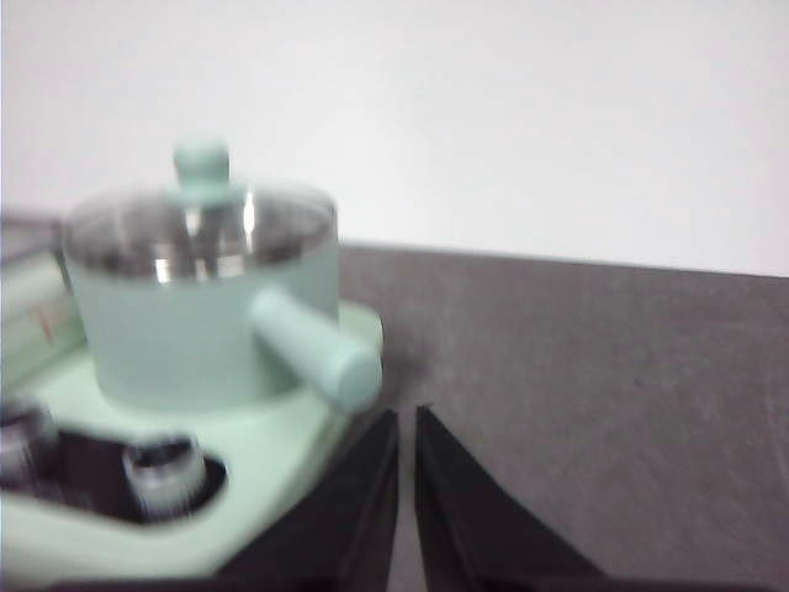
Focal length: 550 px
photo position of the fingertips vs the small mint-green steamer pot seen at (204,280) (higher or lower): lower
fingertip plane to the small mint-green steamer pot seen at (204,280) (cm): 16.1
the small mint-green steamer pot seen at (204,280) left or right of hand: left
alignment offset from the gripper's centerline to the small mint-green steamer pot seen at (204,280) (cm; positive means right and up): -10.2, -2.3
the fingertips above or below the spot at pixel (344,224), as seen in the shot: below
